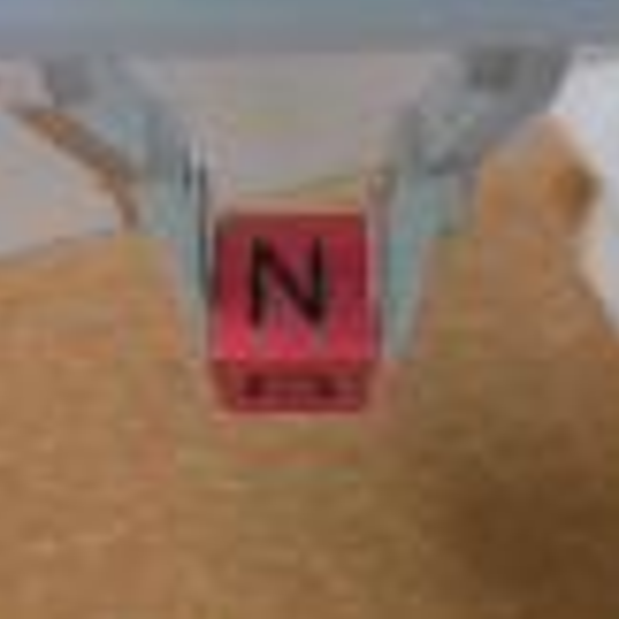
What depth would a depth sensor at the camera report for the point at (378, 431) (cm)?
approximately 44 cm
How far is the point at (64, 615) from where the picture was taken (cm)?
approximately 39 cm
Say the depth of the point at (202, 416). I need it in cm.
approximately 44 cm
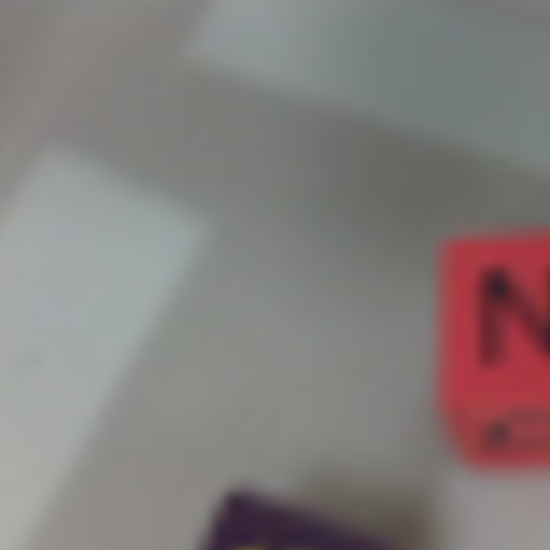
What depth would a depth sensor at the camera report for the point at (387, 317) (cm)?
approximately 30 cm
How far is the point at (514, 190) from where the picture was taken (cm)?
approximately 31 cm
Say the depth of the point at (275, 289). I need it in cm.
approximately 31 cm
